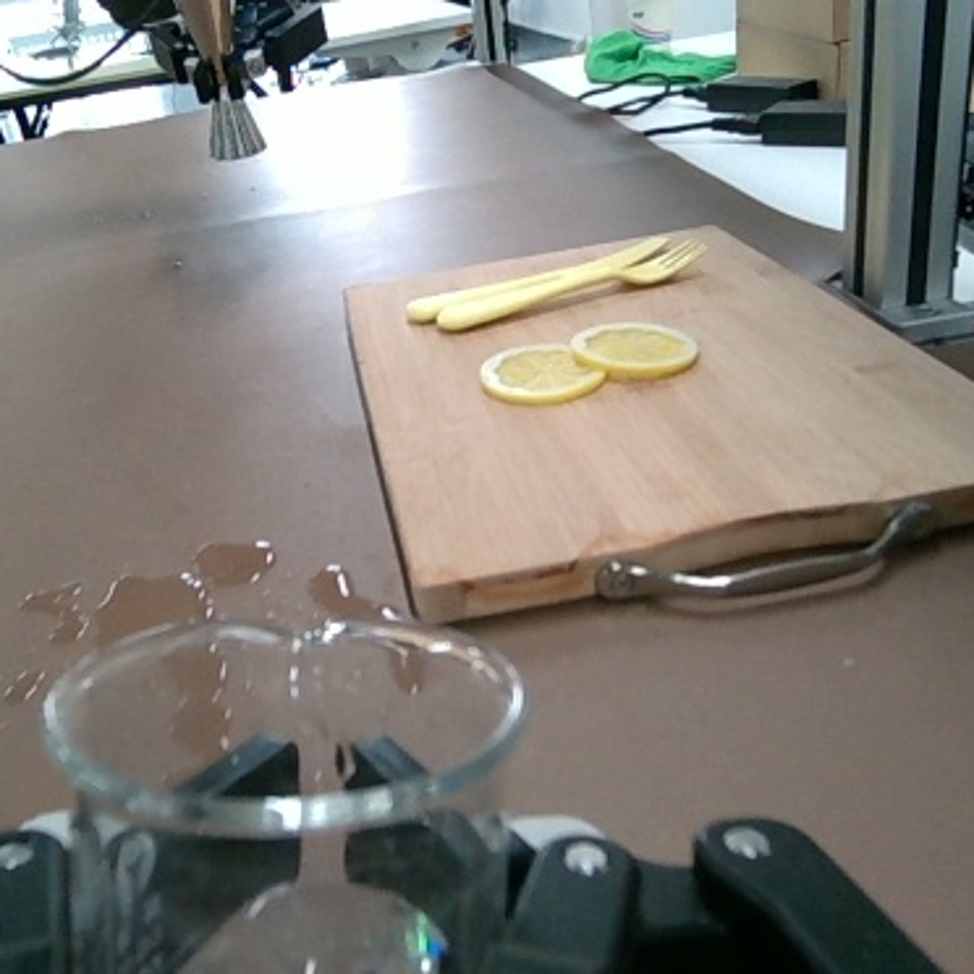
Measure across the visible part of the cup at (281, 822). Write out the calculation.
True size ~ 4.9 cm
Opposite edges: (74, 822), (504, 822)
Apparent size = 504 - 74 = 430 px
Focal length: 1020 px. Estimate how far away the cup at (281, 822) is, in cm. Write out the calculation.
Distance from the camera = focal length * true size / apparent size = 1020 * 4.9 / 430 = 11.6 cm
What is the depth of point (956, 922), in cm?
22.1
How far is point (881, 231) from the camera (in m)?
0.493
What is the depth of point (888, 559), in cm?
34.0
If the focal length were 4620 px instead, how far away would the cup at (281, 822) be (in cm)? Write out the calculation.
Distance from the camera = focal length * true size / apparent size = 4620 * 4.9 / 430 = 52.6 cm
